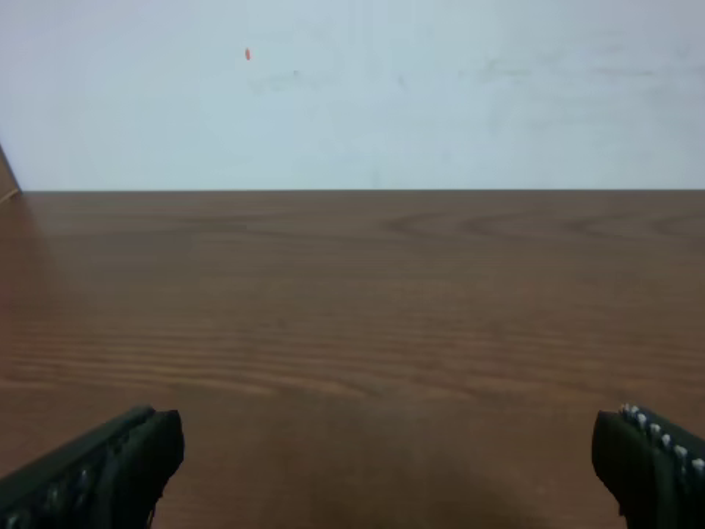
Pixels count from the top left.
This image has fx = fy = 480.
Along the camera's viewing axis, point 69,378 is 35.5 centimeters out.
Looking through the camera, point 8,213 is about 61.1 centimeters away.
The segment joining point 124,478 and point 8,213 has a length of 65.2 centimeters.
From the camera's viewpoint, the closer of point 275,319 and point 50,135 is point 275,319.
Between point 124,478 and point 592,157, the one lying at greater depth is point 592,157.
